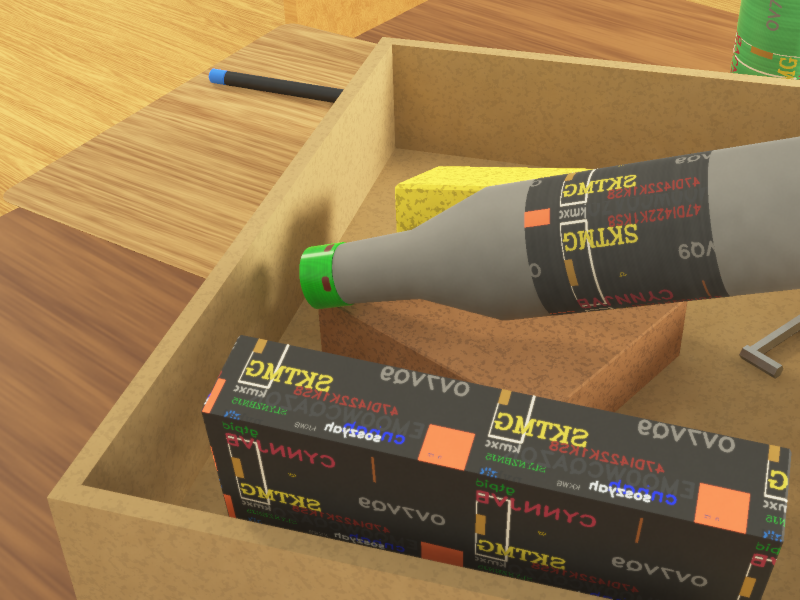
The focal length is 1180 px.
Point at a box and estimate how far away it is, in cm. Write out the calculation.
Location: (494, 477)
Opposite edges: (204, 420), (783, 541)
Size in pixels = sqrt((783 - 204)**2 + (541 - 420)**2) = 592 px
Actual size ~ 18.6 cm
Depth = focal length * actual size / size in pixels = 1180 * 18.6 / 592 = 37.1 cm
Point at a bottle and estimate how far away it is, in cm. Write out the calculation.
Location: (588, 240)
Opposite edges: (546, 177), (561, 314)
Size in pixels = sqrt((561 - 546)**2 + (314 - 177)**2) = 138 px
Actual size ~ 5.8 cm
Depth = focal length * actual size / size in pixels = 1180 * 5.8 / 138 = 49.6 cm
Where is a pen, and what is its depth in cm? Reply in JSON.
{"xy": [275, 85], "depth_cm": 82.4}
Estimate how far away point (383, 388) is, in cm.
39.3
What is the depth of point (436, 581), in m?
0.39
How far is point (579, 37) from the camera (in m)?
0.89
